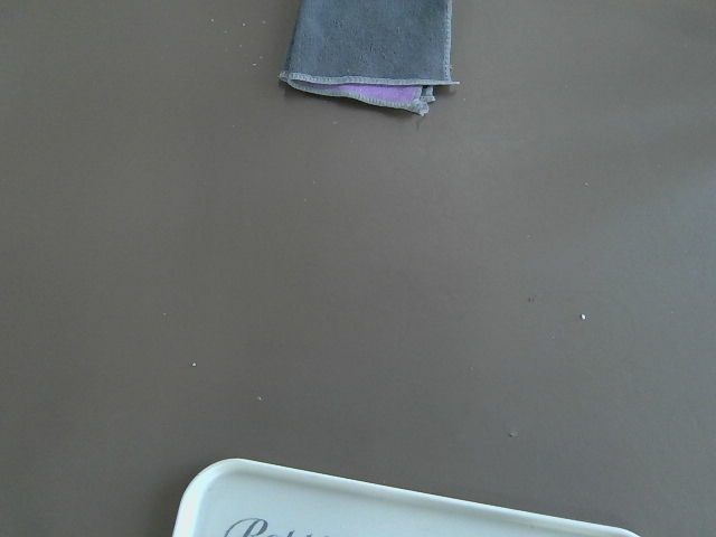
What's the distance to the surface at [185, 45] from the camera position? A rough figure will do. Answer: The range from the camera to the surface at [185, 45] is 43 cm.
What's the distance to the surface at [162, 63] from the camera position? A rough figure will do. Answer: The range from the camera to the surface at [162, 63] is 43 cm.
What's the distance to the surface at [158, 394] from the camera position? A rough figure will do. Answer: The range from the camera to the surface at [158, 394] is 36 cm.
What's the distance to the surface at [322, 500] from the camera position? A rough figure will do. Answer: The range from the camera to the surface at [322, 500] is 34 cm.
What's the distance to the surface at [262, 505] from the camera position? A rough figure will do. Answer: The range from the camera to the surface at [262, 505] is 34 cm.
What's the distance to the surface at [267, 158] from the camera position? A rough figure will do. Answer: The range from the camera to the surface at [267, 158] is 40 cm.
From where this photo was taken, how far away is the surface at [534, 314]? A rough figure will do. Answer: Relative to the camera, the surface at [534, 314] sits at a depth of 37 cm.
